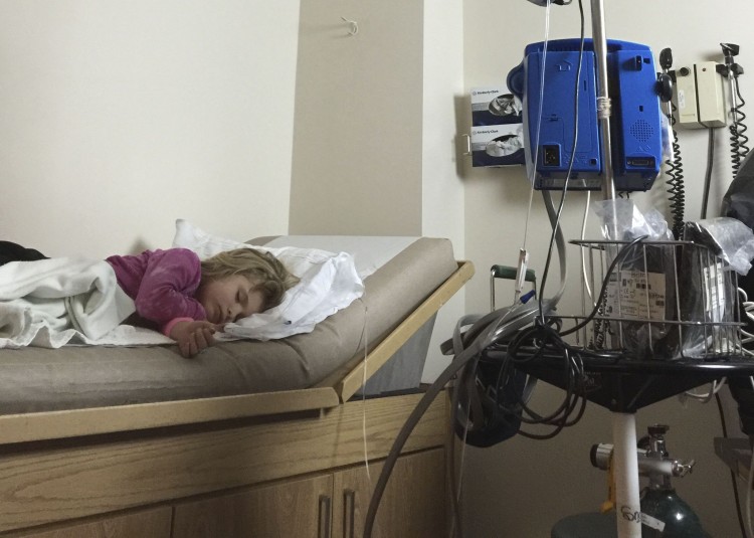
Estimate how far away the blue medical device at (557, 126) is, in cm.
111.6
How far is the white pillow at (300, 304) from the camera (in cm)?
125.8
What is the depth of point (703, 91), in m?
1.649
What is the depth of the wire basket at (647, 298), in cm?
85.6
